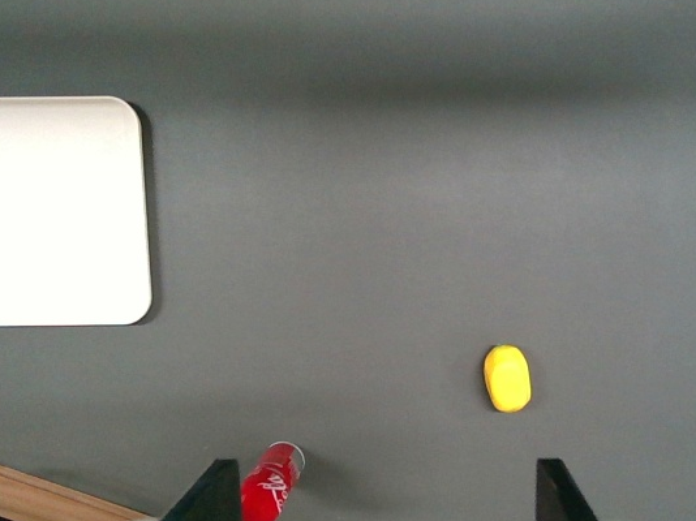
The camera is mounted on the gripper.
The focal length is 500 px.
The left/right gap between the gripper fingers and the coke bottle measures 14.3 centimeters left.
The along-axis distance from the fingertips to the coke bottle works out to 33.9 centimeters.
